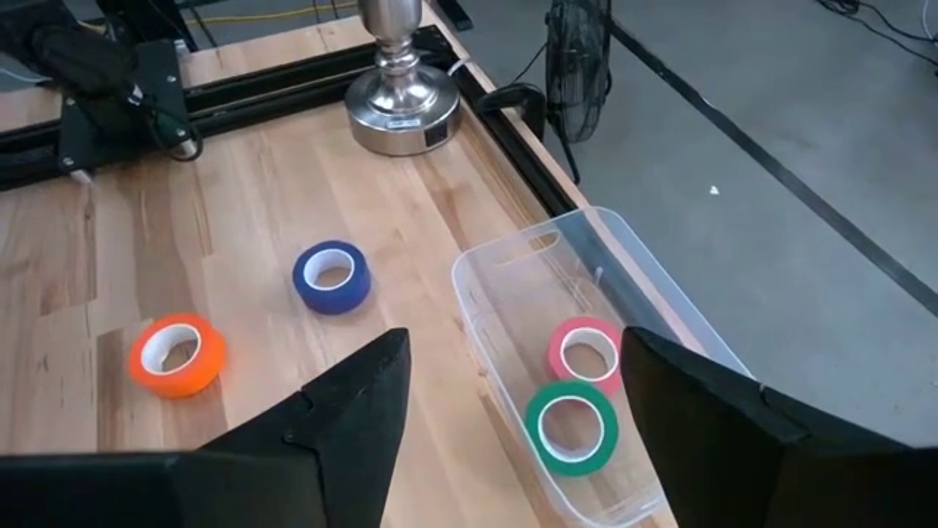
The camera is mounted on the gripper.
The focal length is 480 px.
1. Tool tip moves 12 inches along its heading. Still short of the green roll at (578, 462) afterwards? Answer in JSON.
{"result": false}
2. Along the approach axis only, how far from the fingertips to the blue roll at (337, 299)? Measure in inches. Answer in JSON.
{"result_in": 10.2}
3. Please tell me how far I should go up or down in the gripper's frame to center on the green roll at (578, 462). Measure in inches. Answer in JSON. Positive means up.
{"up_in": -6.7}
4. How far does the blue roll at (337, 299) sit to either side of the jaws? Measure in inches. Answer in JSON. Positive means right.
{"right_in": -5.0}
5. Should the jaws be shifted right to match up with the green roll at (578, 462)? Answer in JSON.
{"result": true}
